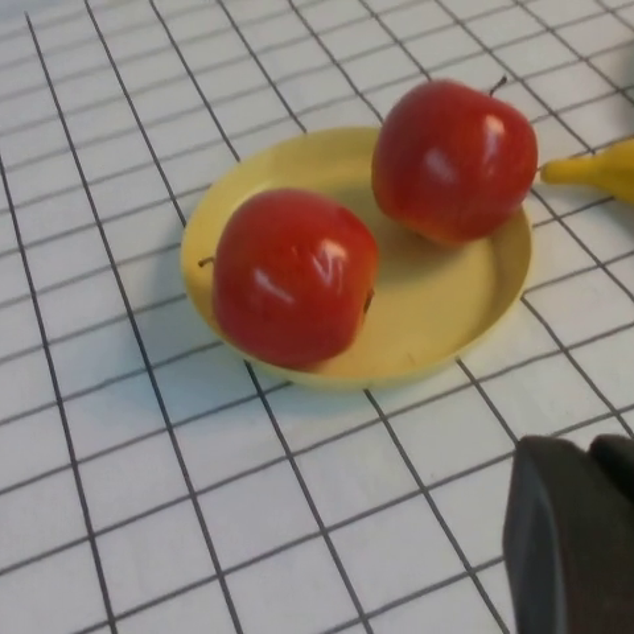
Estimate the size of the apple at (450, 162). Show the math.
Real size ≈ 7.7 cm
Opposite edges: (372, 164), (536, 161)
Apparent size = √((536 − 372)² + (164 − 161)²) = 164 px
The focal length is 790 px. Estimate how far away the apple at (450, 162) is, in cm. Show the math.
Depth = focal length × real size / apparent size = 790 × 7.7 / 164 = 37.1 cm
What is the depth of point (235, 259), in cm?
35.4
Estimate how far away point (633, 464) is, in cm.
10.0
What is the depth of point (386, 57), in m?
0.548
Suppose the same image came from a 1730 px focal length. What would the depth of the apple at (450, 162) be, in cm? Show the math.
Depth = focal length × real size / apparent size = 1730 × 7.7 / 164 = 81.2 cm
